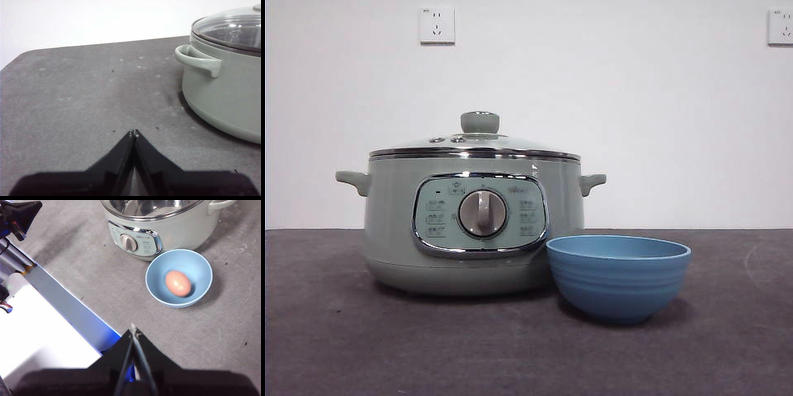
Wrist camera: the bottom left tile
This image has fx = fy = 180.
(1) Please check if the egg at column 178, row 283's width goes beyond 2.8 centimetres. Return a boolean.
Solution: True
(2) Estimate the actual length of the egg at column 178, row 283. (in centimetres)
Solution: 5.8 centimetres.
